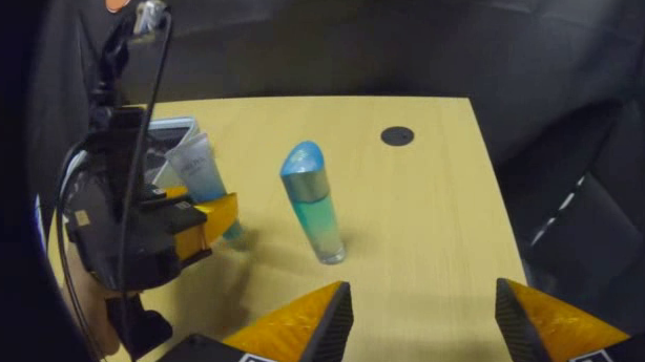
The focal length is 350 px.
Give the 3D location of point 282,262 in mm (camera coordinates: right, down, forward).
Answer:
(-52, 107, 371)

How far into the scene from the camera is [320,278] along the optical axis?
0.346 meters

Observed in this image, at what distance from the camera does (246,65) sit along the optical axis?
659 mm

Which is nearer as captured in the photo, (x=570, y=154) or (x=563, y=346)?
(x=563, y=346)

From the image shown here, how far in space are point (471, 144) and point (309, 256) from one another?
0.313 meters

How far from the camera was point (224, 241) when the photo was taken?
40.9 centimetres

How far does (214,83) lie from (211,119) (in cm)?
11.4

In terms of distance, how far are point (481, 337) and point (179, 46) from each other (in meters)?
0.830

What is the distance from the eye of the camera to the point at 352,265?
0.352m

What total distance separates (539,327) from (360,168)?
39.4 centimetres

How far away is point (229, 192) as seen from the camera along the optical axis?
1.577 feet

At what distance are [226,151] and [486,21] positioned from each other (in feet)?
1.734

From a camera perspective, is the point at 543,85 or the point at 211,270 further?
the point at 543,85

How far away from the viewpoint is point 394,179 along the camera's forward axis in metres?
0.443

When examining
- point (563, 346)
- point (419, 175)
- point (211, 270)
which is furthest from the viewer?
point (419, 175)

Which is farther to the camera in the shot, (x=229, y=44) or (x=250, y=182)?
(x=229, y=44)

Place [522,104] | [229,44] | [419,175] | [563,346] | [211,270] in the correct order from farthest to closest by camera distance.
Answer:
[229,44]
[522,104]
[419,175]
[211,270]
[563,346]

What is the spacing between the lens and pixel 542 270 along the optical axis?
0.895 metres

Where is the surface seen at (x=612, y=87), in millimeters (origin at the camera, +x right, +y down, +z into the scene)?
(577, -206, 444)

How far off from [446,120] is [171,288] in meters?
0.525

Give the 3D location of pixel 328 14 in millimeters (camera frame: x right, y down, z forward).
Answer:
(-9, -337, 528)

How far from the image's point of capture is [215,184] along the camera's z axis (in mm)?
299

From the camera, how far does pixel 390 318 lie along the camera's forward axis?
0.968 feet
